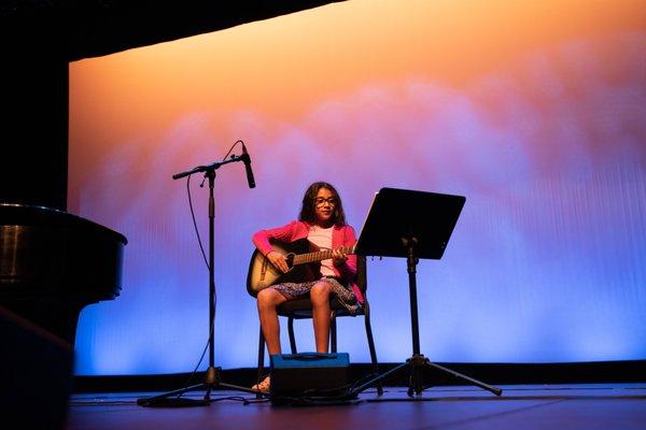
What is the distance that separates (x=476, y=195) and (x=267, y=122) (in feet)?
4.81

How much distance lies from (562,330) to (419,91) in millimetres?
1627

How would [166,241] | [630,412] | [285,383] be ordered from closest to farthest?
[630,412] < [285,383] < [166,241]

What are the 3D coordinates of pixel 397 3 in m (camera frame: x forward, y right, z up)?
(4.01, 0.48, 1.35)

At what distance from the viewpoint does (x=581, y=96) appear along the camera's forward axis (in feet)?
11.7

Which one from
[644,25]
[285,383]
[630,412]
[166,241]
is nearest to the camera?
[630,412]

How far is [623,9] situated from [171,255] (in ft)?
10.4

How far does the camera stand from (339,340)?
3848 millimetres

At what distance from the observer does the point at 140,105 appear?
4.55 m

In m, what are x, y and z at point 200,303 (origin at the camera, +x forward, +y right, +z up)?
(4.12, -0.80, -0.58)

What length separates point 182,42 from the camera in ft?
14.8

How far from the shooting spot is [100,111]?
15.3 ft

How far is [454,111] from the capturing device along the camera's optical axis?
3797 millimetres

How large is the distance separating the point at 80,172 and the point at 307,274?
2.25 metres

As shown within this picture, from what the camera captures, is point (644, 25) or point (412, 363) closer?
point (412, 363)

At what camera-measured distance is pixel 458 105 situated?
12.5 ft

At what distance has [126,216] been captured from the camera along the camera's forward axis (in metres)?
4.43

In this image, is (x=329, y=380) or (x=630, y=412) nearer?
(x=630, y=412)

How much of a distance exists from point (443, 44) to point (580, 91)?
86 centimetres

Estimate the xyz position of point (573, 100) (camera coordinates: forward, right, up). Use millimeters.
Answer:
(3584, 1428, 654)

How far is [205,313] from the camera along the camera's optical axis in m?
4.10

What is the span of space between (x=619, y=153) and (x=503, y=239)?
2.55ft
